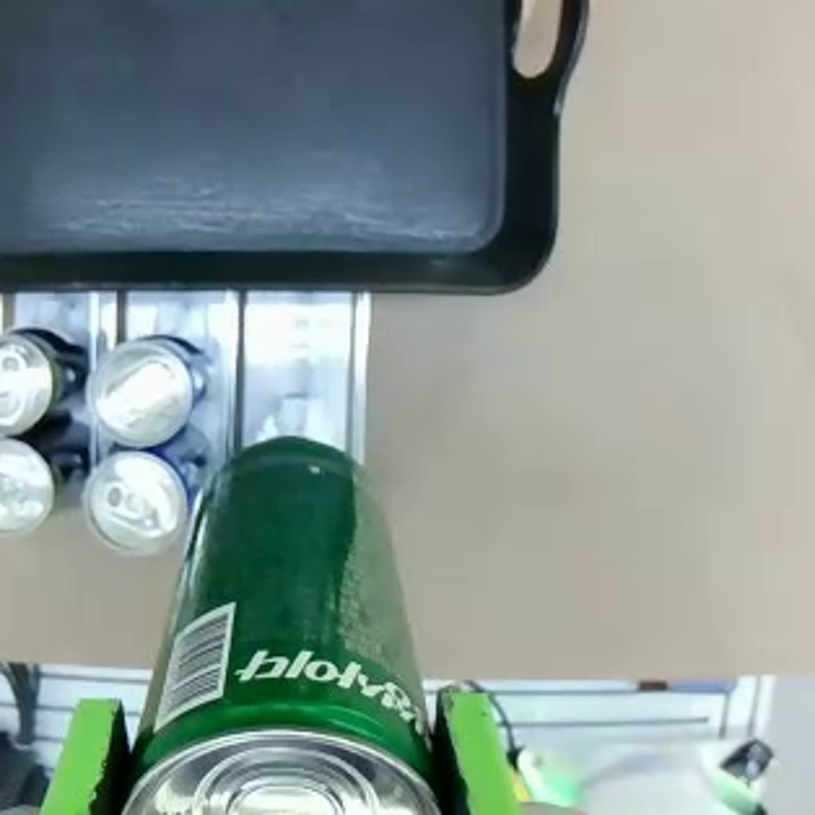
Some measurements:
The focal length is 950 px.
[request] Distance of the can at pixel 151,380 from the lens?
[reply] Approx. 452mm.
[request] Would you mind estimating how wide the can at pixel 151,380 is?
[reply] Approx. 52mm.
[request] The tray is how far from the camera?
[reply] Approx. 396mm.
